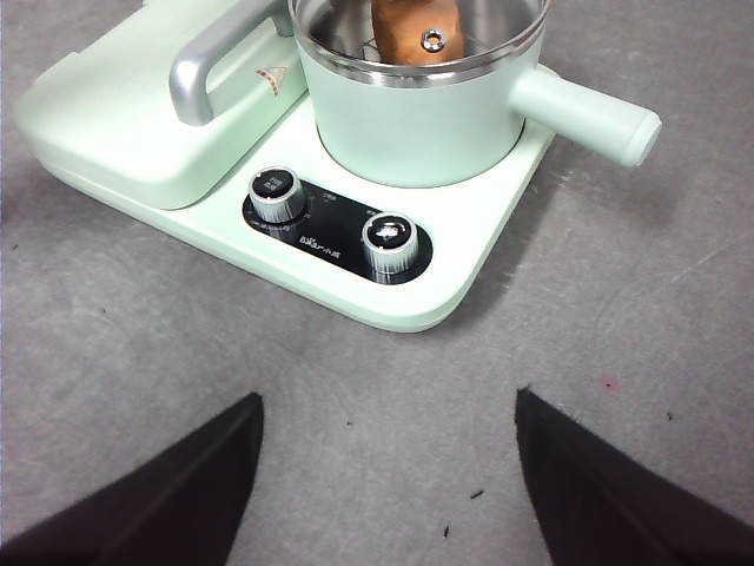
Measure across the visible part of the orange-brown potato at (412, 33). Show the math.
Real size ≈ 5.8 cm
Edge pixels: (374, 33), (461, 33)
Size in the image = 461 − 374 = 87 px
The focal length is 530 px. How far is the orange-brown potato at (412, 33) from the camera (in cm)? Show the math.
Depth = focal length × real size ÷ size in the image = 530 × 5.8 ÷ 87 = 35.3 cm
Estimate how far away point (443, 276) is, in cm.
31.9
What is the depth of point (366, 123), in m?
0.324
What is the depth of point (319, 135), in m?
0.389
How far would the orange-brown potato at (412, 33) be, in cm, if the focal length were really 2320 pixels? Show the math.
Depth = focal length × real size ÷ size in the image = 2320 × 5.8 ÷ 87 = 154.7 cm
